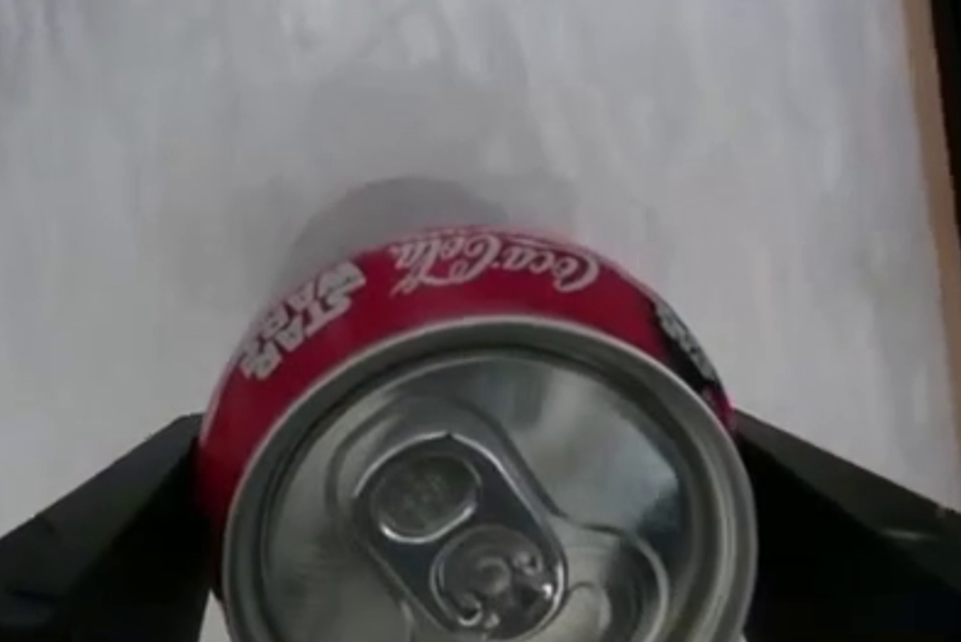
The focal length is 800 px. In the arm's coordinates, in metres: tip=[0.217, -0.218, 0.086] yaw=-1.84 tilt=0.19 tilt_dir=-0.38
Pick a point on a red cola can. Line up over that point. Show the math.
Red cola can: pixel (476, 513)
Going straight down, the gripper lands at: (461, 466)
Gap right in the image ≈ -0.001 m
Gap up in the image ≈ 0.005 m (measured parallel to the ground, though from here the point appears below the landing spot)
Image right, in the arm's axes = (cos(yaw), sin(yaw)) = (cos(-1.84), sin(-1.84)) = (-0.266, -0.964)
Image up, in the arm's axes = (-sin(yaw), cos(yaw)) = (0.964, -0.266)
Move = gap right × image right + gap up × image up = -0.001 × (-0.266, -0.964) + 0.005 × (0.964, -0.266) = (0.005, 0.000) m
Target = tip + move = (0.217, -0.218) + (0.005, 0.000) = (0.222, -0.218) m
Length of the move = √(0.005² + 0.000²) = 0.005 m
Lined up before moving (within 0.02 m)? 0.005 < 0.02, so yes
